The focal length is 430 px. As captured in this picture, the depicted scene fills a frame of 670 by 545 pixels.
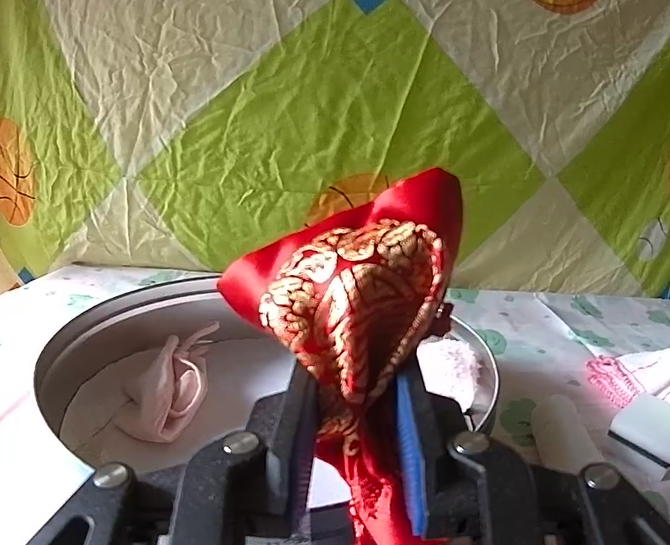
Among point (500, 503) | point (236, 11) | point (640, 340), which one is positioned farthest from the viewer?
point (236, 11)

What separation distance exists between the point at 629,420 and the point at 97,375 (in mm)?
363

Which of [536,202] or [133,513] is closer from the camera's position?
[133,513]

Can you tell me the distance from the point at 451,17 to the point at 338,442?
511 millimetres

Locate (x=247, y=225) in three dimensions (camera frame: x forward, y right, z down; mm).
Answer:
(535, -111, -59)

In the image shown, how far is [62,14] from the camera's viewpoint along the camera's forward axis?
44.9 cm

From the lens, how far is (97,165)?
1.683 feet

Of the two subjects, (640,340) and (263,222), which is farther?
(263,222)

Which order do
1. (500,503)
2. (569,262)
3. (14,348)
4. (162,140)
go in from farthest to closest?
(569,262)
(162,140)
(14,348)
(500,503)

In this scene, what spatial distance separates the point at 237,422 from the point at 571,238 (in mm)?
515

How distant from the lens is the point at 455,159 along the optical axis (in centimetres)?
49.9

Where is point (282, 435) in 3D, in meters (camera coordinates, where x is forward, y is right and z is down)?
(0.085, -0.011, 0.034)

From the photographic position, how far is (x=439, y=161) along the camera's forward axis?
50.0 cm

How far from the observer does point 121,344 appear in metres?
0.29

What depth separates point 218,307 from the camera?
356 millimetres

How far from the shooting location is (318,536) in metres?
0.12

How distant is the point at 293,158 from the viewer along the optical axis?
1.657 feet

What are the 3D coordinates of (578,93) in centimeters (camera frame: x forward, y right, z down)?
(46.7, 32.2, -23.6)

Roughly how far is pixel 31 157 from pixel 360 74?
49.0 centimetres

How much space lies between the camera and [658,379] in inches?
10.00

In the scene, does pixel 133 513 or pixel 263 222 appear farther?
pixel 263 222

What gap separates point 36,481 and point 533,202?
1.952 ft

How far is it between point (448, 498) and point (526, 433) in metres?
0.23
